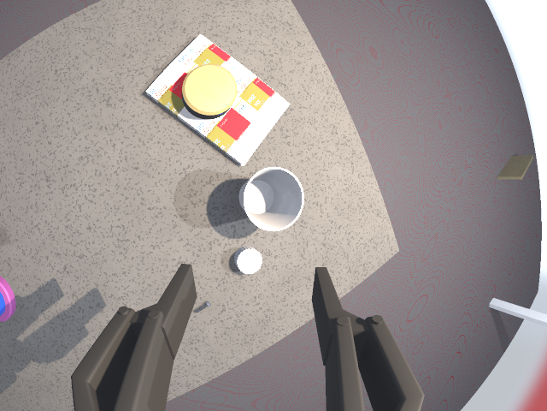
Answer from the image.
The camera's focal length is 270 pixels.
- How far away from the viewer does the cup at column 273, row 199 sit?
- 46.4 cm
- How far does the camera sit from the can at column 208, row 92?
- 37.0 cm
- What is the distance between the camera and the book at column 242, row 117?
- 42.6 cm
- How far back is the spot at pixel column 267, row 364 relative to the cap at column 248, row 259, as seen by the camera?
- 94.1 cm
- Which is at a greater distance from the camera, the bolt at column 203, row 306 or the spot at pixel column 350, row 283?
- the spot at pixel column 350, row 283
- Compare the depth of the spot at pixel column 316, row 212 and the spot at pixel column 452, row 58; which is closer to the camera?
- the spot at pixel column 316, row 212
- Is the separation between the spot at pixel column 464, row 265 and the camera under 100 cm?
- no
